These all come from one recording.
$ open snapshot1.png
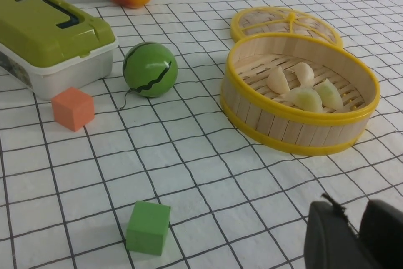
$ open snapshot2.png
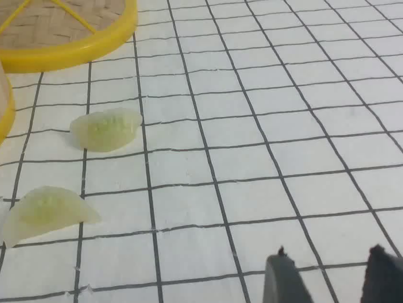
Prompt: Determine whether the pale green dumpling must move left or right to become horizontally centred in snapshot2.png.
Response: right

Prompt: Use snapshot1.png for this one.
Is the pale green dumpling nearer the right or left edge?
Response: right

